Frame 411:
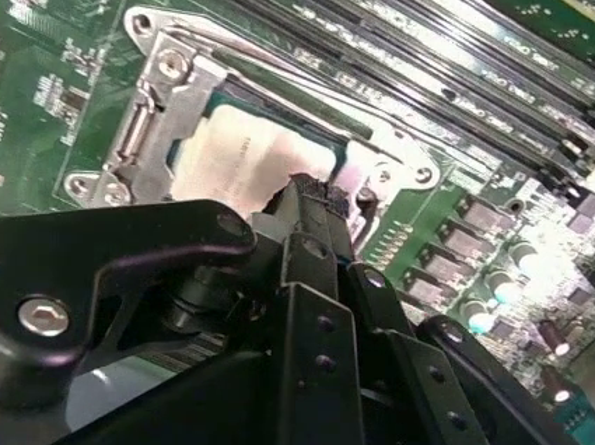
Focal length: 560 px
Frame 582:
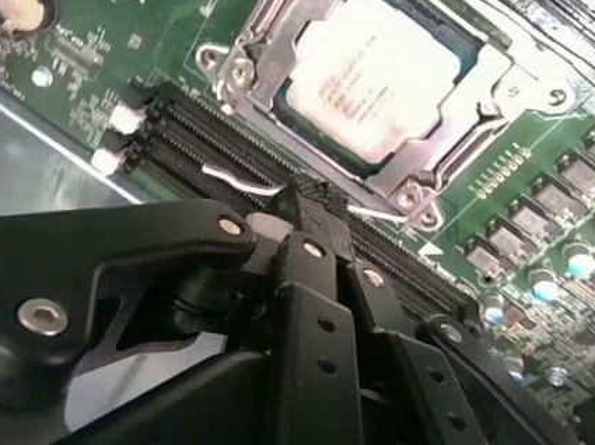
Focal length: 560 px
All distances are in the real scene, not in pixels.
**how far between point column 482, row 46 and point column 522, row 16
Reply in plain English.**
About 1.3 centimeters apart.

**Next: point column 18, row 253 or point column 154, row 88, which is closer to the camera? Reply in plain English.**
Pretty sure it's point column 18, row 253.

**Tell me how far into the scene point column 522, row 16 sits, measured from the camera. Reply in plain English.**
Approximately 15.8 centimeters.

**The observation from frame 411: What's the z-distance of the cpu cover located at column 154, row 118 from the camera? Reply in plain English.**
I'd estimate 16.1 centimeters.

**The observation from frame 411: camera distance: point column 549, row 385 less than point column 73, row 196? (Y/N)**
N

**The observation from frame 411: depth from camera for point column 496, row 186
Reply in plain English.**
That's 17.6 centimeters.

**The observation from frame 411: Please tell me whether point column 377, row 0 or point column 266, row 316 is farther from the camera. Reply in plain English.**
Point column 377, row 0 is the farther one.

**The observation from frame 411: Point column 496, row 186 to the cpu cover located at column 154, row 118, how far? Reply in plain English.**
Roughly 10.6 centimeters.

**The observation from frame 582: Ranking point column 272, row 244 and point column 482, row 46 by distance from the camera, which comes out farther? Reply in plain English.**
I think point column 482, row 46.

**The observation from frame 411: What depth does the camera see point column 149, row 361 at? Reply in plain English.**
Estimated at 20.3 centimeters.

